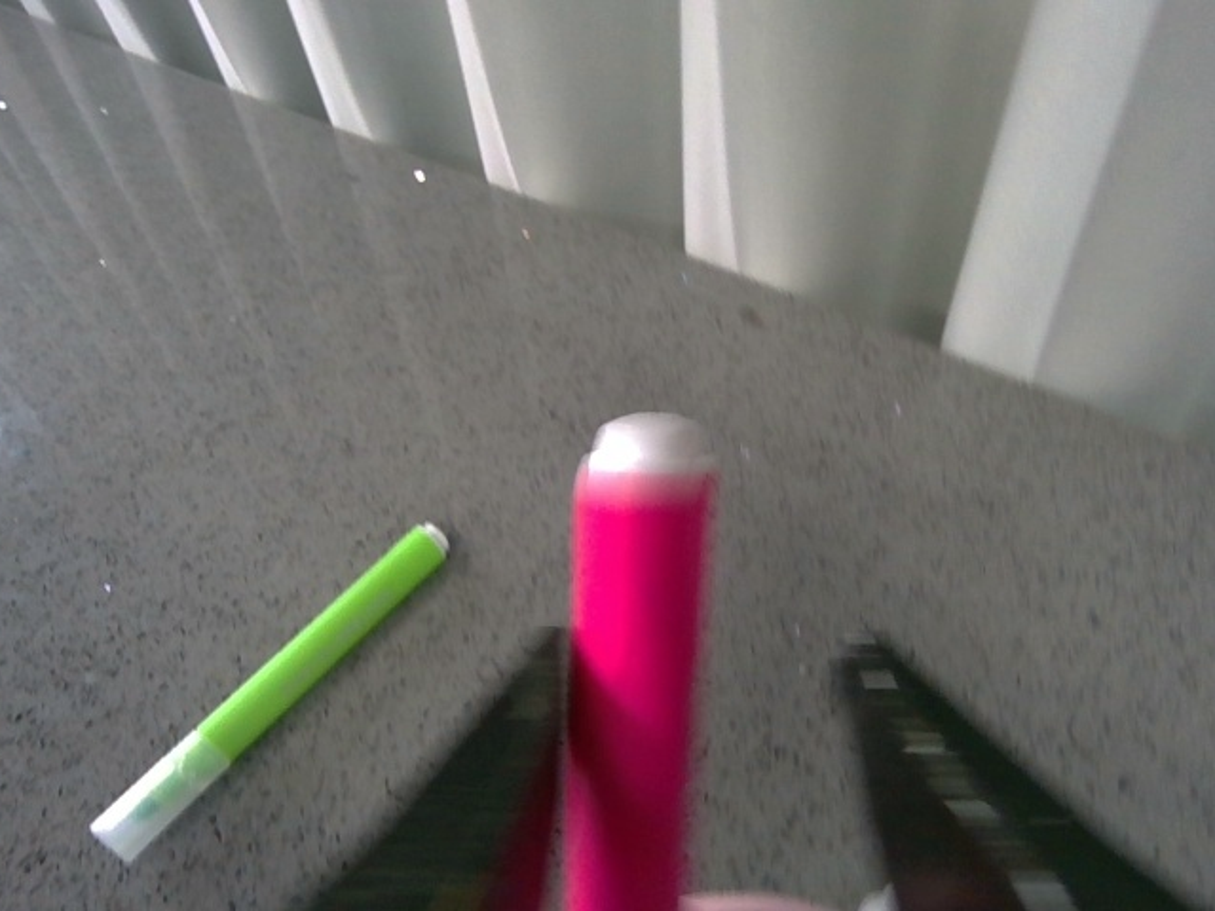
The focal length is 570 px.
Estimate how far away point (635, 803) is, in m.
0.074
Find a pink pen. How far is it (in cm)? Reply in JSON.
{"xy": [644, 484], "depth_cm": 7.5}
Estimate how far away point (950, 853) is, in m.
0.053
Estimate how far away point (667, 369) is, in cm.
26.0
